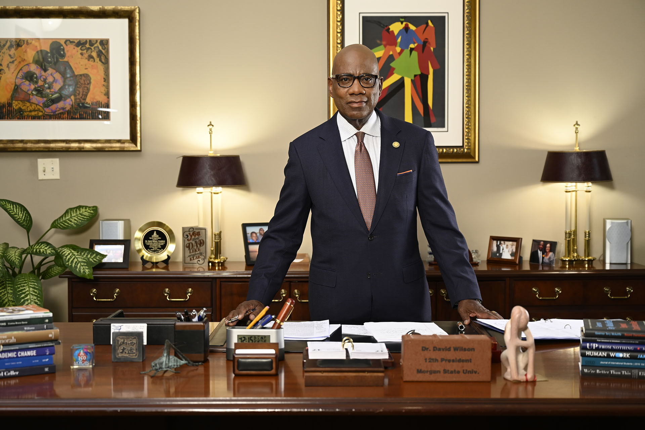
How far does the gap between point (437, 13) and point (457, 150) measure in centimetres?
88

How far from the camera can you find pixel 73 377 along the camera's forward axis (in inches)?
55.6

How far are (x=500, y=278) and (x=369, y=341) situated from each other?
5.86 feet

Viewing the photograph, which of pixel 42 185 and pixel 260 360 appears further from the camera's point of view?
pixel 42 185

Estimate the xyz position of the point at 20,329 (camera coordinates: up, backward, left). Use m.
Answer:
(-0.29, -1.45, 0.77)

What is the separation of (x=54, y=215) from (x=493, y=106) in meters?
2.92

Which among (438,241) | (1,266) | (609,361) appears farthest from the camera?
(1,266)

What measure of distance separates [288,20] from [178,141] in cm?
104

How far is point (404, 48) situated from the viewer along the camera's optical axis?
361 centimetres

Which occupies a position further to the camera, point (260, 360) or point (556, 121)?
point (556, 121)

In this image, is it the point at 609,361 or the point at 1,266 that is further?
the point at 1,266

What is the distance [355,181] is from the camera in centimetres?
218

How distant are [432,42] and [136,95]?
1909 millimetres

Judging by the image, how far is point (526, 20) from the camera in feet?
11.9

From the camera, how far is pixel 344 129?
2238mm

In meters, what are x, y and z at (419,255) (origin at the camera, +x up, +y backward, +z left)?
(-0.16, -2.25, -0.38)

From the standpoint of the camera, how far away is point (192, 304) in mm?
3195

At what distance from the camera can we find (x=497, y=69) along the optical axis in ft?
12.0

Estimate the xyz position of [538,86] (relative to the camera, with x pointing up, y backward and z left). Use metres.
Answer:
(0.83, -3.66, -1.39)

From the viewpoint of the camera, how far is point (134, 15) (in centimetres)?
357

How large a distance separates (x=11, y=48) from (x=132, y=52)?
765 millimetres

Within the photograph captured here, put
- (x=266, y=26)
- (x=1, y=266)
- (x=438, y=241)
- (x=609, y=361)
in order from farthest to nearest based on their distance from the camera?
(x=266, y=26) → (x=1, y=266) → (x=438, y=241) → (x=609, y=361)

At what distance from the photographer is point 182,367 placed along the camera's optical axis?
1.49 m
